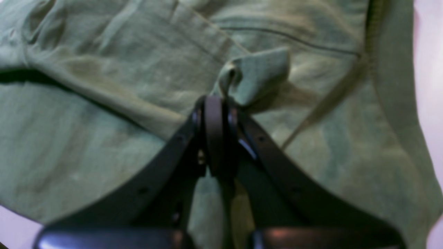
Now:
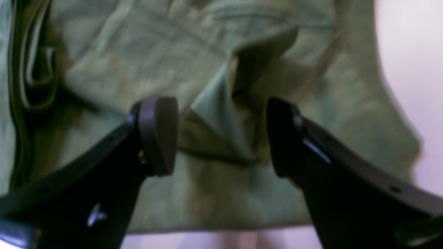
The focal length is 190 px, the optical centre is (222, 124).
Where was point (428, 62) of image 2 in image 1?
out of view
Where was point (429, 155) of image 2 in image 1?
out of view
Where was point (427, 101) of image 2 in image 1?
out of view
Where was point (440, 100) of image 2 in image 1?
out of view
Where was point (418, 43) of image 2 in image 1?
out of view
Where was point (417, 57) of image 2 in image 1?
out of view
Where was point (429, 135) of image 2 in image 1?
out of view
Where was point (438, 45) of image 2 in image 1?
out of view
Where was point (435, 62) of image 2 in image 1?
out of view
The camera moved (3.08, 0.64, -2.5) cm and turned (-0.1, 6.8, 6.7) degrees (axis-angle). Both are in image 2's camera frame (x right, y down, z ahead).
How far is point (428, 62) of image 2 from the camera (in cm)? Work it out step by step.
Match in image 1: out of view, so can't triangulate
Depth by eye: about 13.3 cm
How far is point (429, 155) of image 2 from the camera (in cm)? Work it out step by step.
Match in image 1: out of view, so can't triangulate
Depth by eye: about 12.6 cm
